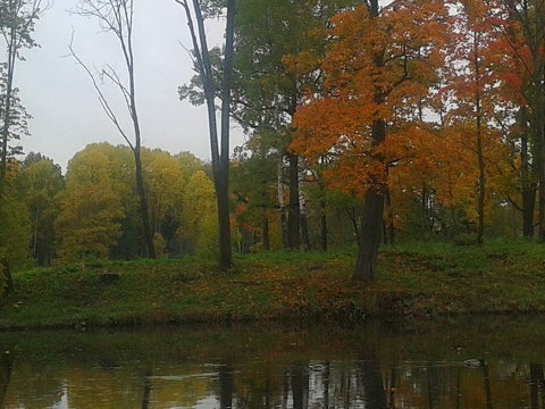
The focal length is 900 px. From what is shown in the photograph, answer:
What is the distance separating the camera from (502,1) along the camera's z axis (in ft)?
96.1

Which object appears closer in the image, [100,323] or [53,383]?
[53,383]

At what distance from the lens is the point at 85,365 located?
18012 millimetres

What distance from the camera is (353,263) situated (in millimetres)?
28527

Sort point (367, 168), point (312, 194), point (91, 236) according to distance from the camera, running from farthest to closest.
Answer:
point (91, 236), point (312, 194), point (367, 168)

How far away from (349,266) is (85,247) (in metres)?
39.6

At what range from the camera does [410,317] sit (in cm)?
2451

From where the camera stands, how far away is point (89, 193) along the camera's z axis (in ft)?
218

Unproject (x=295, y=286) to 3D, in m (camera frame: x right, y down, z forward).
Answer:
(0.72, 2.41, 26.77)

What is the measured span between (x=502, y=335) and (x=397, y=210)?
19.0 metres

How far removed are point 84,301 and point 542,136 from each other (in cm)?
1535

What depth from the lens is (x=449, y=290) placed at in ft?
84.4

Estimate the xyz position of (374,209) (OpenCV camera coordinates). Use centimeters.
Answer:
(292, 15, 2574)

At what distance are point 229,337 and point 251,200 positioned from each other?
18.4 metres

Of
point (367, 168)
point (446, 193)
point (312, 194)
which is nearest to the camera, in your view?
point (367, 168)

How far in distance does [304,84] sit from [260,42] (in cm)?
230

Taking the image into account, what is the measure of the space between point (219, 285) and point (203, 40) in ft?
25.2

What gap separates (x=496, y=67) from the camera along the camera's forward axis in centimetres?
2735

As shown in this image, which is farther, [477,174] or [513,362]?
[477,174]

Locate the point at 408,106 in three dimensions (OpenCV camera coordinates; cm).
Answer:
(373, -270, 2454)

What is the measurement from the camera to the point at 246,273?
2854 cm

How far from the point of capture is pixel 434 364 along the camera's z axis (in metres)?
15.4
